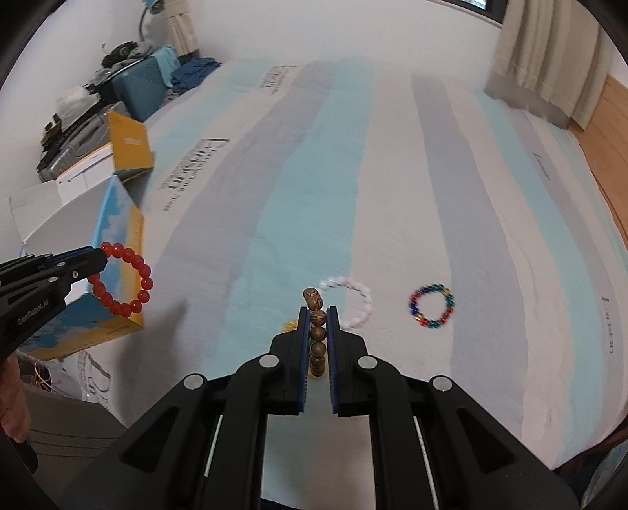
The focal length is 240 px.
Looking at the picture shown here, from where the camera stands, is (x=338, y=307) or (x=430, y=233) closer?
(x=338, y=307)

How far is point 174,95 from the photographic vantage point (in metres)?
0.784

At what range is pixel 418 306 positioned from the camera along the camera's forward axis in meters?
0.293

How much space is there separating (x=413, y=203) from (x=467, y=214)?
11.1 cm

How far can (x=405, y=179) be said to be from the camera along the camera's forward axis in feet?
1.435

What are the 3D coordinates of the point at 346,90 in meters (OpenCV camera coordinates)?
(0.089, -0.566, 0.684)

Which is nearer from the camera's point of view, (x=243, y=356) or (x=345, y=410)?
(x=345, y=410)

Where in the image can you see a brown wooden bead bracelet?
[317,334]

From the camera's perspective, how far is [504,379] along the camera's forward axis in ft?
0.749

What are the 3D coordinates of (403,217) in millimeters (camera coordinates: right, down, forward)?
(136, -63, 378)

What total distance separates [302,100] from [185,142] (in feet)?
1.243

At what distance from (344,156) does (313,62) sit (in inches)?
28.17

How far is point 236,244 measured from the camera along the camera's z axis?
345 millimetres

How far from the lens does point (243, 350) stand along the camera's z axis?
265mm

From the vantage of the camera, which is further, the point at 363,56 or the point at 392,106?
the point at 363,56

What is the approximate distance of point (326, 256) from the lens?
334 millimetres

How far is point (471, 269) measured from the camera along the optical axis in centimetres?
32.2

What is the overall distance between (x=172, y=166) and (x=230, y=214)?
0.265m
